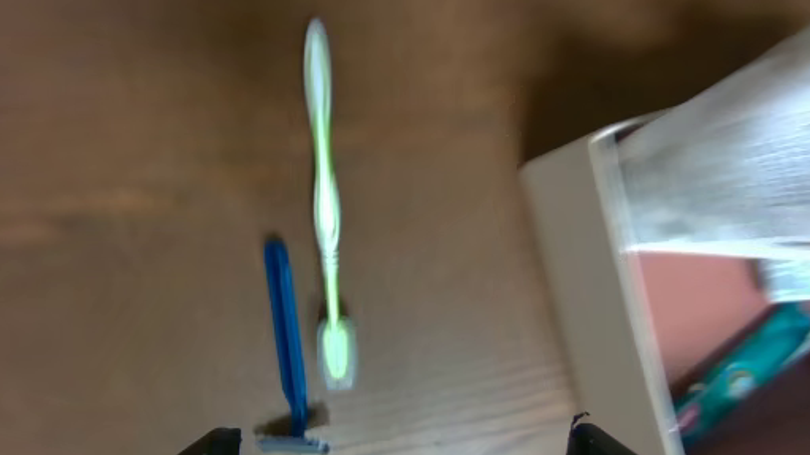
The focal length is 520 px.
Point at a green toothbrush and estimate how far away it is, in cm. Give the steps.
Pixel: (335, 335)
Edges: (321, 22), (338, 388)
Span in pixels = √((338 - 321)² + (388 - 22)²) = 366 px
Actual span ≈ 20.3 cm
Distance from the camera = focal length · actual span / span in pixels = 520 · 20.3 / 366 = 28.8 cm
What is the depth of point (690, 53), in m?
0.31
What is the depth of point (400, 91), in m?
0.29
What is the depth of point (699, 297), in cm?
31.2
